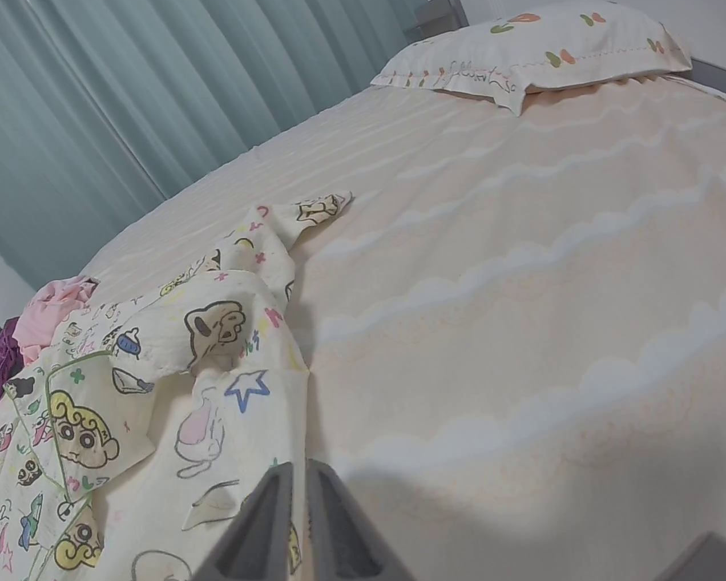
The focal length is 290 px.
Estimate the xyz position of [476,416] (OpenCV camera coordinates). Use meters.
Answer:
(0.043, 0.044, 0.102)

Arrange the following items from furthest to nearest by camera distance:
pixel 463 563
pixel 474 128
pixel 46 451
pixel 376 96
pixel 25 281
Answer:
pixel 25 281 → pixel 376 96 → pixel 474 128 → pixel 46 451 → pixel 463 563

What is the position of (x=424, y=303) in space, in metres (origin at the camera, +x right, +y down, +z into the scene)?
(0.031, 0.007, 0.152)

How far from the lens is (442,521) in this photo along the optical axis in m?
0.079

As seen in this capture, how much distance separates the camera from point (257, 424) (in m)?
0.100

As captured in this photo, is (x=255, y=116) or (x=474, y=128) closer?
(x=474, y=128)

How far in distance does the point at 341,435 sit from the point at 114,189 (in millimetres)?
1899

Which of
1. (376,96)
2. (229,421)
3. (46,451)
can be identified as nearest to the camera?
(229,421)

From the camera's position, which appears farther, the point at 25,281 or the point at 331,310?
the point at 25,281

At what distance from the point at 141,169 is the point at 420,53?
1.465 m

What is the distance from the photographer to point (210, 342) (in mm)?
144

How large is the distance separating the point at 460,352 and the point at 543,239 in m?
0.084

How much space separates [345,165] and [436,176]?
161mm

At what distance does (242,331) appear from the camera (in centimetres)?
15.3

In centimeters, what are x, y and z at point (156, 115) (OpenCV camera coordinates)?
(-96.3, -90.7, 110.7)

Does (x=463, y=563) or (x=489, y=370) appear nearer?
(x=463, y=563)

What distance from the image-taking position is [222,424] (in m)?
0.104

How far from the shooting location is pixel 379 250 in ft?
0.657

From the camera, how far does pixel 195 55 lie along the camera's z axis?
100.1 centimetres

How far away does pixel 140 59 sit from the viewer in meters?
0.922

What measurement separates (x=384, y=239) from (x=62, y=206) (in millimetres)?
2160

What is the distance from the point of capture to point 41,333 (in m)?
0.353

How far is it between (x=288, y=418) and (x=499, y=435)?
0.075 meters
